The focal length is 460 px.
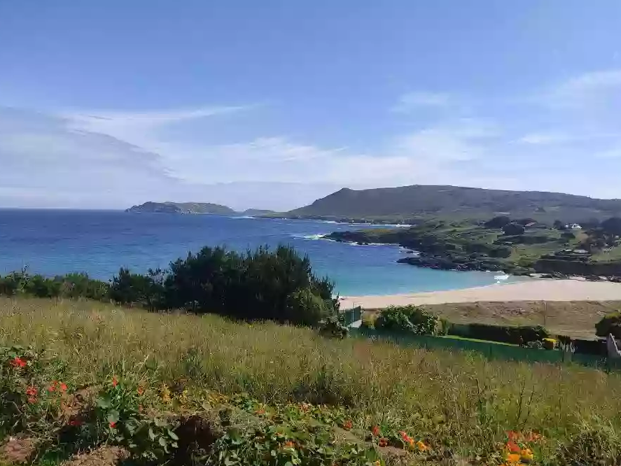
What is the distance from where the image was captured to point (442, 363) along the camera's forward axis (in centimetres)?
728

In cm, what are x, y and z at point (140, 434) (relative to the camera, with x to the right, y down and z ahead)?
(-152, 181, 422)

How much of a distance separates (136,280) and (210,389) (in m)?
17.4

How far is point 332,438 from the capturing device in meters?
3.78

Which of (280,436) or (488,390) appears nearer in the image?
(280,436)

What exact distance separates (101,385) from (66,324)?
340cm

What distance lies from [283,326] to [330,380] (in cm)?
821

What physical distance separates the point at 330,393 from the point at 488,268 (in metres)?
72.4

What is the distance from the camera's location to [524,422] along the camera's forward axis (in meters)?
4.69

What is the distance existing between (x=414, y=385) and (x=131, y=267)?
5188 centimetres

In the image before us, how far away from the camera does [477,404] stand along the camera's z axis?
485 cm

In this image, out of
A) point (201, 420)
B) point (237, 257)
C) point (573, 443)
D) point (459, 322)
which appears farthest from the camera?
point (459, 322)

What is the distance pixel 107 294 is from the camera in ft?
69.8

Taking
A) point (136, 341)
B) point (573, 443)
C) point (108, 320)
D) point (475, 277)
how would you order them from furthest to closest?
point (475, 277)
point (108, 320)
point (136, 341)
point (573, 443)

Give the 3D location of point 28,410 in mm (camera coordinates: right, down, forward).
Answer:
(-2829, 1785, 4757)

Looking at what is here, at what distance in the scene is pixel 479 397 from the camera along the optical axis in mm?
4956

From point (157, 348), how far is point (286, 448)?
3924 mm

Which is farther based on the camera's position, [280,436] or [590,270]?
[590,270]

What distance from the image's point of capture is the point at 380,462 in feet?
10.9

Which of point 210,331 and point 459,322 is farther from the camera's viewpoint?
point 459,322

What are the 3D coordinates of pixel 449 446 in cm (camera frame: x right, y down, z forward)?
(123, 188, 403)

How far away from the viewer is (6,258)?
59.8 m

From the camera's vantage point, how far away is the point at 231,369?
19.6ft
